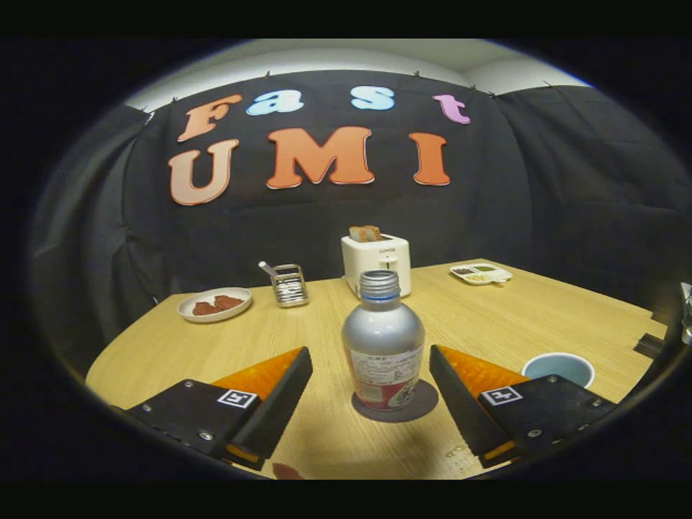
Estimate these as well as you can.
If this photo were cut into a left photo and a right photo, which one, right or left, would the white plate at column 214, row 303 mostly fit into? left
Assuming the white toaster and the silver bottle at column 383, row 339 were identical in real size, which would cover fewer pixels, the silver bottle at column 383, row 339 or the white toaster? the white toaster
